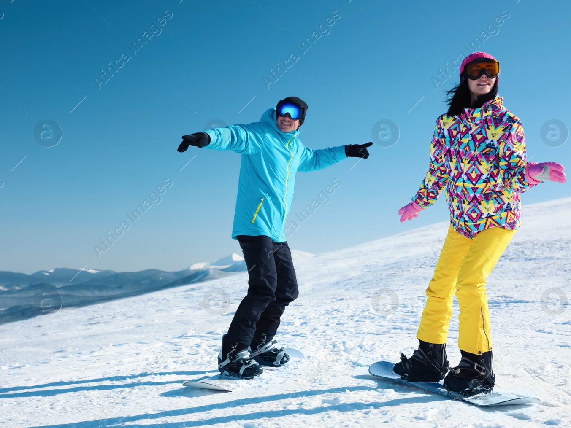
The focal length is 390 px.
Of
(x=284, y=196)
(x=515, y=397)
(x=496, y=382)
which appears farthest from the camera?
(x=284, y=196)

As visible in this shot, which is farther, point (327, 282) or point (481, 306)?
point (327, 282)

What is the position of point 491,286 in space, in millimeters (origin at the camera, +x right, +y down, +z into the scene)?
(3854, 1365, 7186)

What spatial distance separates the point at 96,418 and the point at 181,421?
0.51 meters

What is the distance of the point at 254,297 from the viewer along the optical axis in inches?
118

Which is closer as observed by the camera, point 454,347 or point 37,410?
point 37,410

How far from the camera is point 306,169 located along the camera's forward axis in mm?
3771

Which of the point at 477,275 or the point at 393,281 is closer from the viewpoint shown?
the point at 477,275

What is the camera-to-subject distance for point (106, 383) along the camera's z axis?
9.83ft

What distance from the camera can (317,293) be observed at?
28.8 feet

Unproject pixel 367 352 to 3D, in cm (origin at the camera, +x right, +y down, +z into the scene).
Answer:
(75, 126, 353)

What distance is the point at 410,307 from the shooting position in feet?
19.6

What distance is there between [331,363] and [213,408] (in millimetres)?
1185

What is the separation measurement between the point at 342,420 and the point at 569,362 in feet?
6.86

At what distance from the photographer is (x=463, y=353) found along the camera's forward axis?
2430mm

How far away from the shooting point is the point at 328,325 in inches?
195

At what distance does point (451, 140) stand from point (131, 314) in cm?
728

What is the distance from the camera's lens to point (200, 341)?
4419mm

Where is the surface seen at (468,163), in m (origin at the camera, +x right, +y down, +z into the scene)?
(1.19, -0.32, 2.50)

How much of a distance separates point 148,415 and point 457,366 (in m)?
1.87

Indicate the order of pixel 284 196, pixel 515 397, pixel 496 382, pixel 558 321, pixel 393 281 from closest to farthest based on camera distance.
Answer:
1. pixel 515 397
2. pixel 496 382
3. pixel 284 196
4. pixel 558 321
5. pixel 393 281

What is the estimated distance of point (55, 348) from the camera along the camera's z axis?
4.98m

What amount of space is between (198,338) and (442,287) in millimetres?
3043
